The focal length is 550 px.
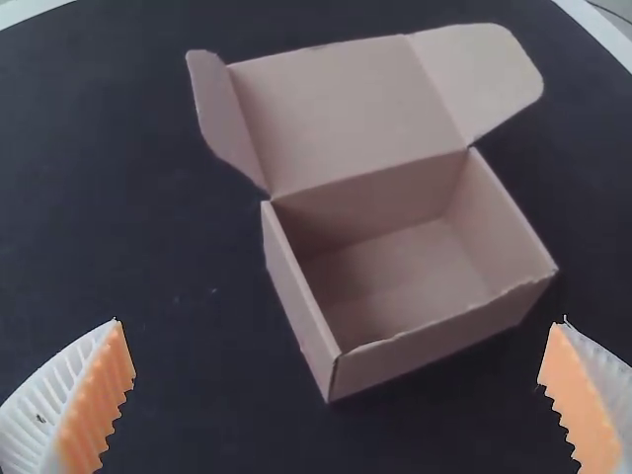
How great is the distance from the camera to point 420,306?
0.435 metres

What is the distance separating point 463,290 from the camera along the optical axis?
0.446 meters

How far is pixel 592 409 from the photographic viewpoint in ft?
0.315

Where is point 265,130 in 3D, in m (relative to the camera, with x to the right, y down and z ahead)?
(-0.055, -0.085, 0.388)

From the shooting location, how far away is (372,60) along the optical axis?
0.433 m

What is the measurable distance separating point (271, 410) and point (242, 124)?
0.680 ft

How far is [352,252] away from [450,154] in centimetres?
11.7

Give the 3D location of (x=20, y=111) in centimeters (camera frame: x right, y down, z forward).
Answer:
(-39.8, -16.9, 54.3)

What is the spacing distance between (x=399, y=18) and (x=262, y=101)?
386 millimetres

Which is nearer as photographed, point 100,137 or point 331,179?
point 331,179

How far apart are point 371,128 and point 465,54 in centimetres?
10.9

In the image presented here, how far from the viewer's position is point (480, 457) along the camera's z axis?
1.200ft

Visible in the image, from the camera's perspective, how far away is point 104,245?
1.458ft

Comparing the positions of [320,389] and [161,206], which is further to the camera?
[161,206]

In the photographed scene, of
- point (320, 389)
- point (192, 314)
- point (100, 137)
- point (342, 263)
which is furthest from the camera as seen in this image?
point (100, 137)

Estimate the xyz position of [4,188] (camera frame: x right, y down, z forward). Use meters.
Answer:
(-0.360, -0.063, 0.472)

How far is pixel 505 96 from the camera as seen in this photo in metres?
0.400

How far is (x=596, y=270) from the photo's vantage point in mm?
473

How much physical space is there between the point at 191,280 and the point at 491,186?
251 millimetres

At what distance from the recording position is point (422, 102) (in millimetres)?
428

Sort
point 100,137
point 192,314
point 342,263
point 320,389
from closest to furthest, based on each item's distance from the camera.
point 320,389 < point 192,314 < point 342,263 < point 100,137

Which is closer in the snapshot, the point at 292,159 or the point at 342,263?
the point at 292,159

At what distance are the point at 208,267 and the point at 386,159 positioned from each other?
170 millimetres
